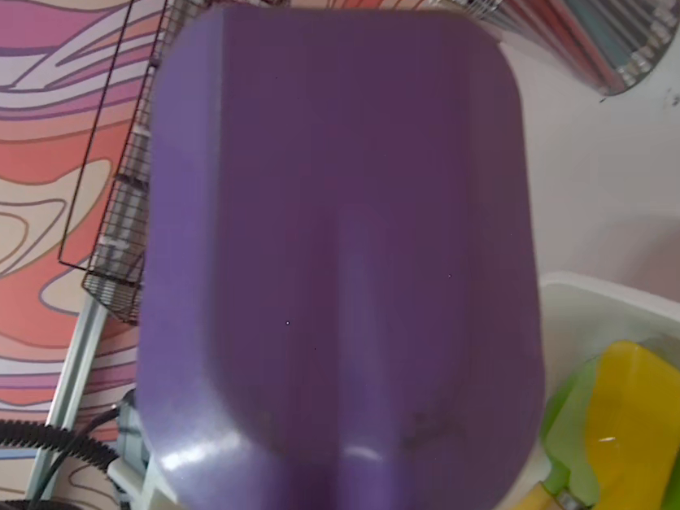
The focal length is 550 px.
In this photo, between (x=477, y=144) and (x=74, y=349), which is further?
(x=74, y=349)

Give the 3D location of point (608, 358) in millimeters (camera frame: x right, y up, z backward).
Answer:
(161, -58, -328)

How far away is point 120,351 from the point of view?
68.0cm

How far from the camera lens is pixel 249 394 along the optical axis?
6.7cm

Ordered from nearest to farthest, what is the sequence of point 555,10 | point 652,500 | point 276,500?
point 276,500 → point 652,500 → point 555,10

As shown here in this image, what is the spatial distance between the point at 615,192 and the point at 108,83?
553 millimetres

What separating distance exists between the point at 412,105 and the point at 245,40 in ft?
0.089

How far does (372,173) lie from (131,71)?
25.84 inches

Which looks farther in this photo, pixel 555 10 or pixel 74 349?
pixel 74 349

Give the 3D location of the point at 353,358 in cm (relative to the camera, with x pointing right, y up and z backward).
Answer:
(0.2, -1.2, -6.9)

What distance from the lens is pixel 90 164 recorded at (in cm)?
65.5

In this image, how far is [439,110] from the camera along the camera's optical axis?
0.080 metres

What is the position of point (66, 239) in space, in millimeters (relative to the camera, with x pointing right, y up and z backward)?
(-332, 17, -660)

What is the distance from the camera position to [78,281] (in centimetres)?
67.0

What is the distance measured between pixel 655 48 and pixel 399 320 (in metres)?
0.443

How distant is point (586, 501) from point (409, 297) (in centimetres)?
33.4

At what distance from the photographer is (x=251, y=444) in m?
0.066

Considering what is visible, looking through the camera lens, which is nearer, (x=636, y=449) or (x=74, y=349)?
(x=636, y=449)

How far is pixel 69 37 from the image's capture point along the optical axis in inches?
24.92

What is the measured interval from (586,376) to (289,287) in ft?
1.111

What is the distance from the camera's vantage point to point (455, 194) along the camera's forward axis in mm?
77

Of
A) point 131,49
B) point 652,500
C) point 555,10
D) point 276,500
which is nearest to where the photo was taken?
point 276,500

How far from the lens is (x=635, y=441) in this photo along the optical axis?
0.300 meters
